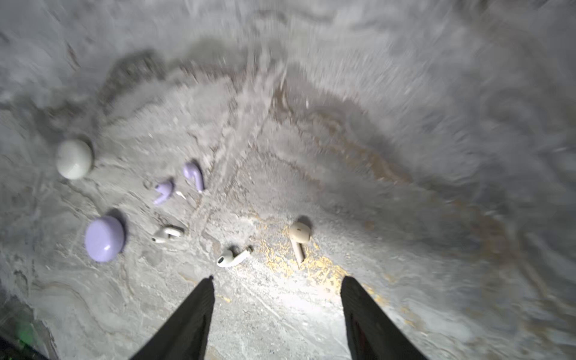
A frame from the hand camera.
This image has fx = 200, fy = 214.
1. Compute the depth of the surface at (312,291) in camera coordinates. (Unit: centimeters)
17.0 cm.
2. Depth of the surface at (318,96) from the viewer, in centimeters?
17.6 cm.
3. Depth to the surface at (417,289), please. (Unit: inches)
5.7 in.
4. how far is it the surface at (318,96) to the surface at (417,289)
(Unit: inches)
6.3 in.
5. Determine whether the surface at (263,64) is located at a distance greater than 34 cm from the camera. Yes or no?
No.
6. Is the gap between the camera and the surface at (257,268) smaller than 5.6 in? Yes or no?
No.
